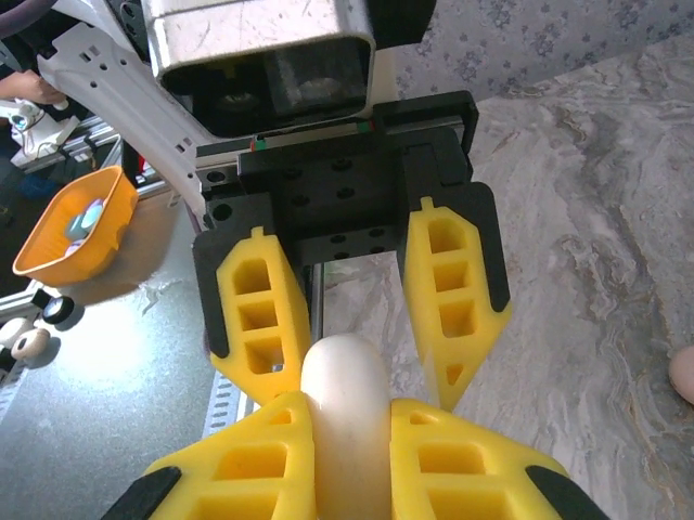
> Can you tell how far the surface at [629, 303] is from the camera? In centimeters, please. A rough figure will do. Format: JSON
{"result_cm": 38}
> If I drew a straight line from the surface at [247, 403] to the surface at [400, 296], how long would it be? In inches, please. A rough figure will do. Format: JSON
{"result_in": 8}
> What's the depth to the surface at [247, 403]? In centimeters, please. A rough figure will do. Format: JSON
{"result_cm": 45}
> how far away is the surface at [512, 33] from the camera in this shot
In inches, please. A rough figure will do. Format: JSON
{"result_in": 25}
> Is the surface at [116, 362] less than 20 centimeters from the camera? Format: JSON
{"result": false}
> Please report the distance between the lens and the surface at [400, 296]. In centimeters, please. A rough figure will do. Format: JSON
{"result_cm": 47}
